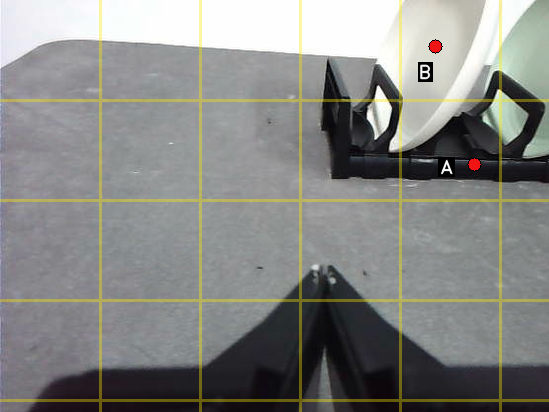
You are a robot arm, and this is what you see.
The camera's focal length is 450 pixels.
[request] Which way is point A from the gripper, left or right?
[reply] right
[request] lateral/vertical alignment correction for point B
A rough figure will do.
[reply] right by 11 centimeters, up by 5 centimeters
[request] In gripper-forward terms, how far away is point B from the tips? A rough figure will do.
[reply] 36 centimeters
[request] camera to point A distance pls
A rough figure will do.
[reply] 43 centimeters
